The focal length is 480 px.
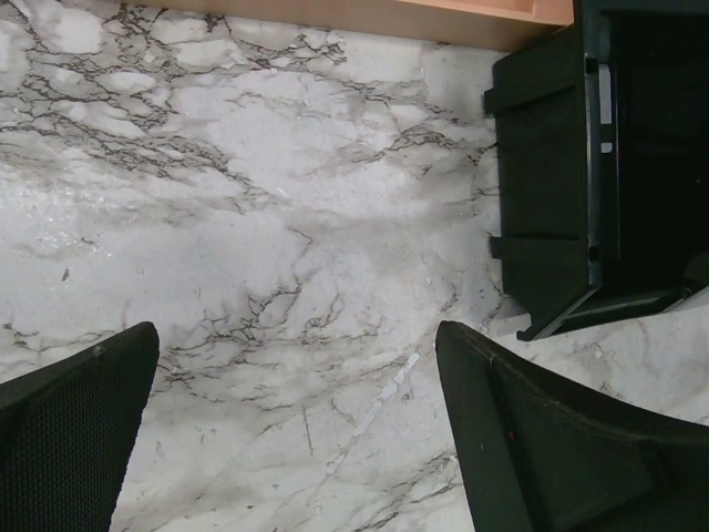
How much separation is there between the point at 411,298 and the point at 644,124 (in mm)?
159

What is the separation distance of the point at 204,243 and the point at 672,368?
1.202ft

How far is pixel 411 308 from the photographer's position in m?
0.298

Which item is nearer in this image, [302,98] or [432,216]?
[302,98]

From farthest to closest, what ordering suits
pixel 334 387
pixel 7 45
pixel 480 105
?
pixel 480 105 > pixel 334 387 > pixel 7 45

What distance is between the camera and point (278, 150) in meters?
0.260

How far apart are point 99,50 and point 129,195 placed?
0.071 m

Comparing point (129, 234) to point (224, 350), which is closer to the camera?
point (129, 234)

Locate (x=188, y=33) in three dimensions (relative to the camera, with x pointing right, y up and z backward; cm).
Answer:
(-8.4, 11.8, -23.8)

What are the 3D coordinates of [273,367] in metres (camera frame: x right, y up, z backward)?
(-0.046, -0.057, -0.269)

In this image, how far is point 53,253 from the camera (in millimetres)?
223

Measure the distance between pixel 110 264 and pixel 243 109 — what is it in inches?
4.16

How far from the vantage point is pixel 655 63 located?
0.867 ft

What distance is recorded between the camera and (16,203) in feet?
0.707

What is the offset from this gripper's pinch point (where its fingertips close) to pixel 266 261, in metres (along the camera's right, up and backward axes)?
(-0.031, 0.023, -0.114)

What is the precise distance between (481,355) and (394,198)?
18.4 centimetres

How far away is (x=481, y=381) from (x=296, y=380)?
0.178 metres

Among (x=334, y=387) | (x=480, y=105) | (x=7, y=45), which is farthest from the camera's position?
(x=480, y=105)

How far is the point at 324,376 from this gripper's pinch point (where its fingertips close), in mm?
140

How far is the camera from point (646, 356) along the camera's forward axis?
0.376 meters

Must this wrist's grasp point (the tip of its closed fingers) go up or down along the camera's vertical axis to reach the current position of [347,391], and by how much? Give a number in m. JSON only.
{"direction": "down", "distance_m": 0.055}

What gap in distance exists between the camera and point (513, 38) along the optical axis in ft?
0.926

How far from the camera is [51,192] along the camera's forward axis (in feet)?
0.724

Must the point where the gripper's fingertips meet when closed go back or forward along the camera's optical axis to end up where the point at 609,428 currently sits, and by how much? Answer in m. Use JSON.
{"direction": "back", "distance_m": 0.078}

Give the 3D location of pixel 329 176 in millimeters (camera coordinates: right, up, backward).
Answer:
(-14, 50, -272)

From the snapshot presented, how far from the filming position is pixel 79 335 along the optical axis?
0.230 meters

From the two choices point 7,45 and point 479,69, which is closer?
point 7,45
